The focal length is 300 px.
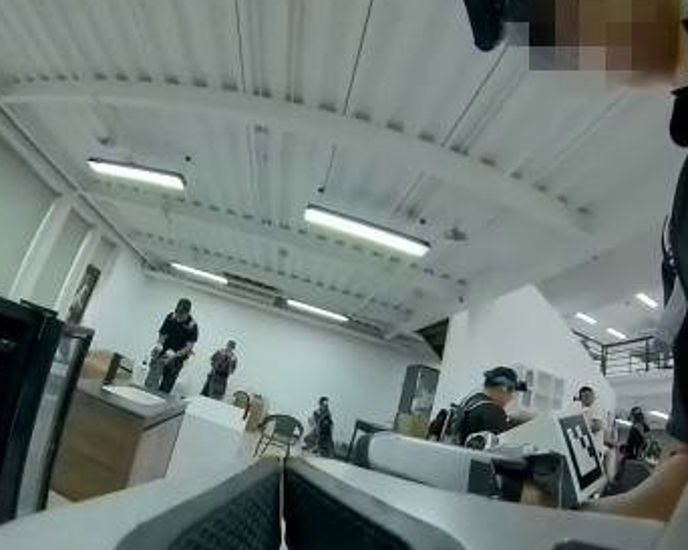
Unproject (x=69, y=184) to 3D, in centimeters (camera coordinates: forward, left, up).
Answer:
(316.3, 377.3, 143.4)

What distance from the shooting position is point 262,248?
425.3 cm

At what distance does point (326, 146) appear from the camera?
2.380 metres

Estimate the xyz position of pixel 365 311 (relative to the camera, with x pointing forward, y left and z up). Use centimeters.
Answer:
(486.6, -34.4, -57.2)

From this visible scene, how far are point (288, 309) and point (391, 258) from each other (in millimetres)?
1807

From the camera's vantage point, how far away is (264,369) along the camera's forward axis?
4.349 metres

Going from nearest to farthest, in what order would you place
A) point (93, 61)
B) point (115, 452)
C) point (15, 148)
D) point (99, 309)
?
point (115, 452), point (93, 61), point (15, 148), point (99, 309)

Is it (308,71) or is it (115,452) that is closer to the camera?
(115,452)

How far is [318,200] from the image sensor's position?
307.9 cm

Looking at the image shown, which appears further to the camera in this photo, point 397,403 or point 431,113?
point 397,403

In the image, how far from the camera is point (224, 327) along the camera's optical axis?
173.22 inches

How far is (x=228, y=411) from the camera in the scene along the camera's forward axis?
9.041 ft

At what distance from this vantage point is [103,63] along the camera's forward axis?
1666 millimetres

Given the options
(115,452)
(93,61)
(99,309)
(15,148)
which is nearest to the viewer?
(115,452)

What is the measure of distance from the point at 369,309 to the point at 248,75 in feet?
12.292

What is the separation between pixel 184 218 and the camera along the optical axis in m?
3.587

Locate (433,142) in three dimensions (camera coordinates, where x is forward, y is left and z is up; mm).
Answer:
(2128, -652, 940)

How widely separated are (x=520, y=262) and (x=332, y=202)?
2093 mm

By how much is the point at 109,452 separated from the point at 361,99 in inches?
96.44

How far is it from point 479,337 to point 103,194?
5.269m

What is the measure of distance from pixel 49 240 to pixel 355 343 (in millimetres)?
4818

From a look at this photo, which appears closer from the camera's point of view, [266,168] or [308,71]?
[308,71]

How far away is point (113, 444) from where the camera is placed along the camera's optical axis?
0.939 meters
